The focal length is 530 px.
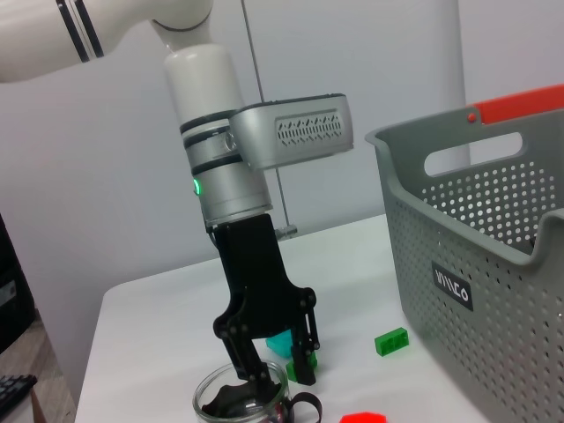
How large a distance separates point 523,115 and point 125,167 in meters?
0.54

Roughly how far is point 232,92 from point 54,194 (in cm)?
46.4

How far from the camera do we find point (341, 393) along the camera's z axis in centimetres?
47.7

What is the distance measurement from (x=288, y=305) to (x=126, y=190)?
44.9cm

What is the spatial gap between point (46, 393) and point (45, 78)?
164.2 centimetres

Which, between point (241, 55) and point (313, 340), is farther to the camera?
point (241, 55)

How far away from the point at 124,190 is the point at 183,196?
0.09 metres

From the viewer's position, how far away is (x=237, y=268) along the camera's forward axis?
0.43 meters

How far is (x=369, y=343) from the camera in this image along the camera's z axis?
1.767 feet

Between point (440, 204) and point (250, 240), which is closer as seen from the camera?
point (250, 240)

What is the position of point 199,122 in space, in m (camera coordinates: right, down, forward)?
(-0.070, -0.072, 0.425)

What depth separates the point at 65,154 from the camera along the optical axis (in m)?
0.77

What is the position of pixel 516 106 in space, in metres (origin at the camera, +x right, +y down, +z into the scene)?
(0.237, -0.111, 0.556)

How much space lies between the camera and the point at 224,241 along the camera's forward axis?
1.399 ft

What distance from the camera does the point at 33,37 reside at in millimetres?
397

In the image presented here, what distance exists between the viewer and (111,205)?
0.81 meters

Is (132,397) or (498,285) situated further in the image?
(132,397)

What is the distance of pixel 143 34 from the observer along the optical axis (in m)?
0.74

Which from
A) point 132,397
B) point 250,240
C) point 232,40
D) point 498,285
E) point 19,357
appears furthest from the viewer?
point 19,357

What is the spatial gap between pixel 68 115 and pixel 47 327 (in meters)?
0.34

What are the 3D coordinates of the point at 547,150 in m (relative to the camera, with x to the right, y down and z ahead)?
(0.277, -0.068, 0.574)

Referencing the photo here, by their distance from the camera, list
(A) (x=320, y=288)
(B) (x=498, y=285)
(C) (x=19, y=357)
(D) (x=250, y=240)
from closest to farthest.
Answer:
(B) (x=498, y=285) → (D) (x=250, y=240) → (A) (x=320, y=288) → (C) (x=19, y=357)

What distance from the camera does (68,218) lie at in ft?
2.63
